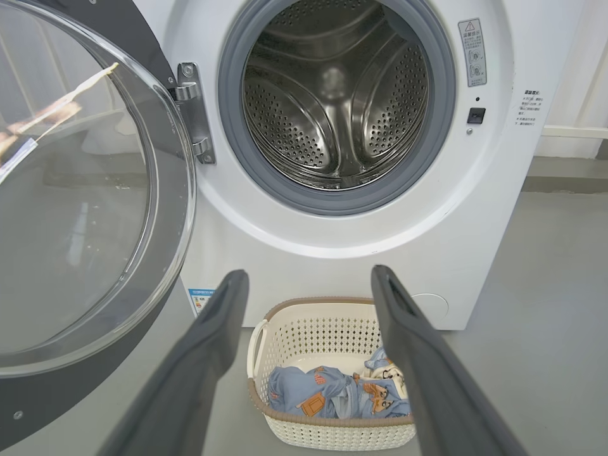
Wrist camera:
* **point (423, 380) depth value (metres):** 0.070
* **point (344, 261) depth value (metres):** 0.554
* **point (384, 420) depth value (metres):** 0.390
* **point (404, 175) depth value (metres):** 0.469
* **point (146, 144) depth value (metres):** 0.325
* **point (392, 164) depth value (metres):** 0.493
